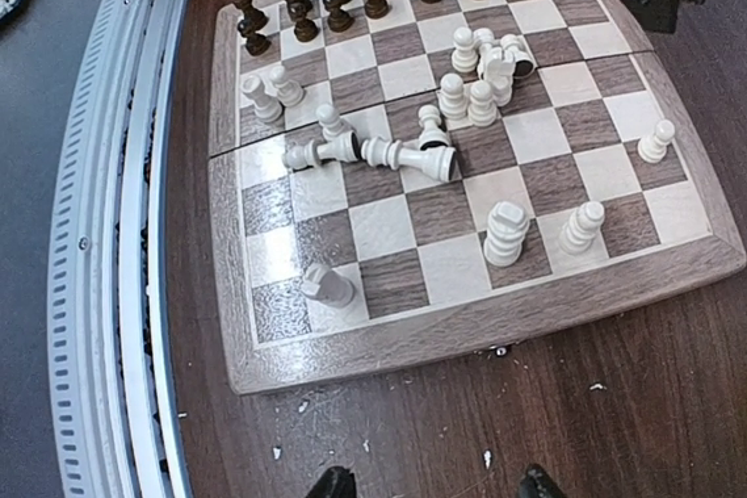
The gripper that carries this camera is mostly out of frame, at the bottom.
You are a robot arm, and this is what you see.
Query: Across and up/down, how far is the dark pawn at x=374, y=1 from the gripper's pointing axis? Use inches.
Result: 1.4 left, 5.1 up
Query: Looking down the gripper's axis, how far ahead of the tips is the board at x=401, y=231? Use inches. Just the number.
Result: 5.8
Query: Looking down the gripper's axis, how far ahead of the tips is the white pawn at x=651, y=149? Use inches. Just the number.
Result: 6.1
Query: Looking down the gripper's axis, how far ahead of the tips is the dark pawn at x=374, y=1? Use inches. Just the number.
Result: 9.4
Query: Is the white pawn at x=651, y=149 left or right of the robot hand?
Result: right
